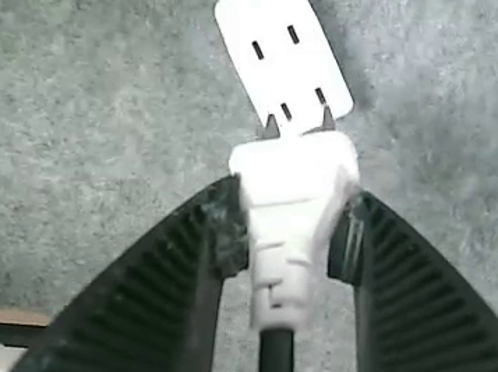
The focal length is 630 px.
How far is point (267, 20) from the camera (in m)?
0.187
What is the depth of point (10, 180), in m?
0.213
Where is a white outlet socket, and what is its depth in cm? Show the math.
Pixel: (282, 56)
Edges: (233, 65), (321, 26)
Apparent size = √((321 - 233)² + (65 - 26)²) = 96 px
True size ≈ 2.9 cm
Distance from the camera = focal length · true size / apparent size = 630 · 2.9 / 96 = 19.0 cm
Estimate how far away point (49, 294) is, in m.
0.226
